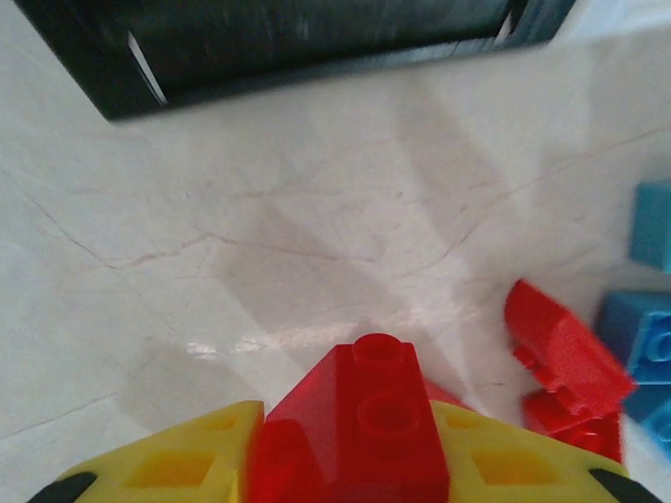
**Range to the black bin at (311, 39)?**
0.106 meters

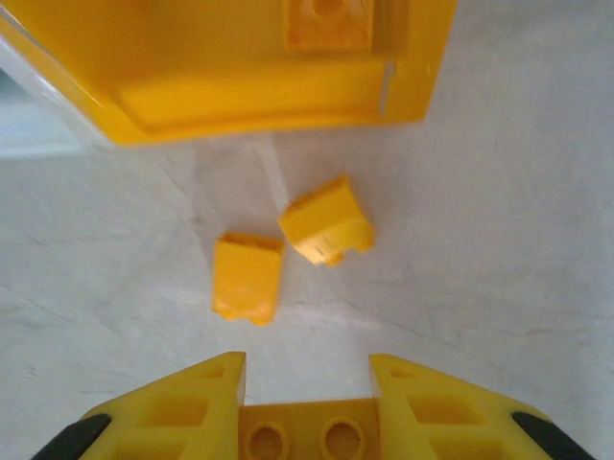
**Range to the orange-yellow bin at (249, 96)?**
0.129 meters

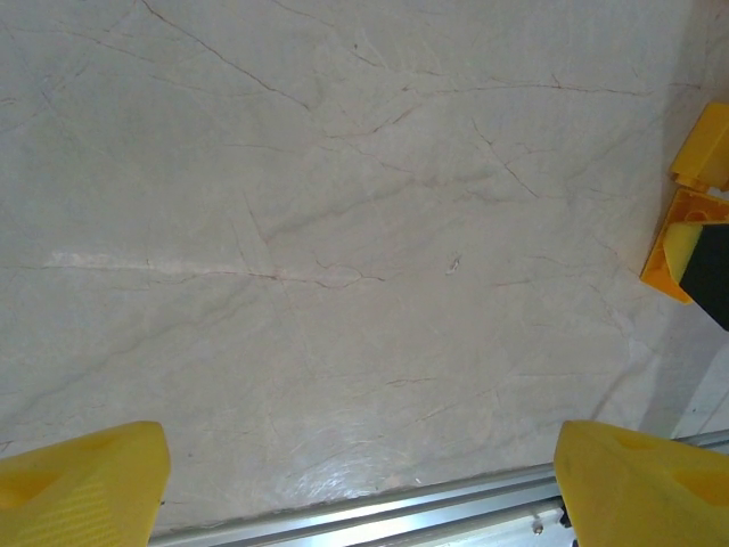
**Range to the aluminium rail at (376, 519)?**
0.302 meters

